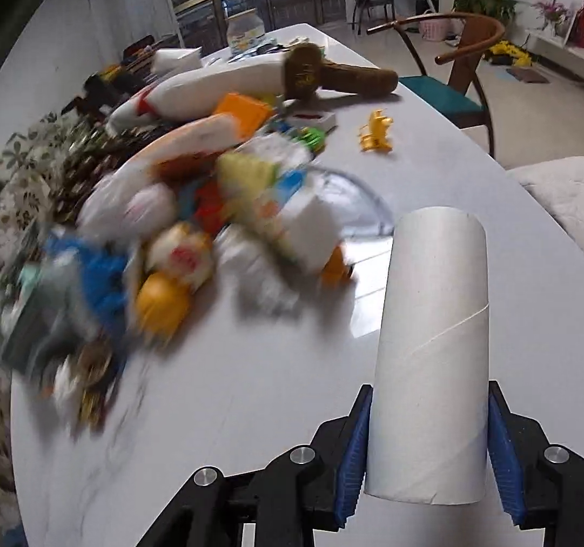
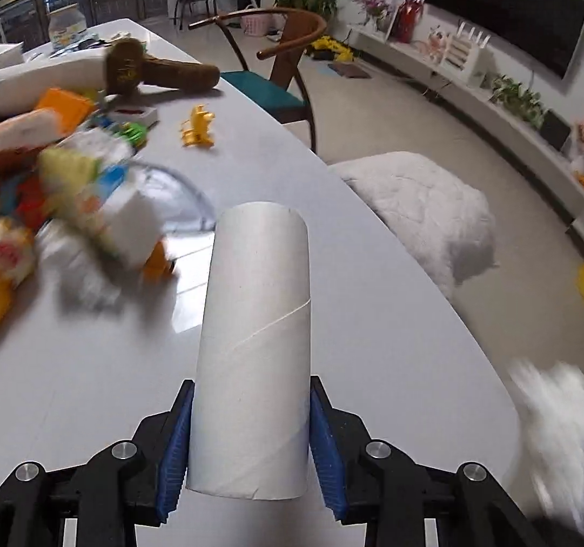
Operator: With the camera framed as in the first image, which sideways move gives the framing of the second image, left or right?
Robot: right
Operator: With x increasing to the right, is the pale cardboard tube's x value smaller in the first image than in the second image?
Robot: no
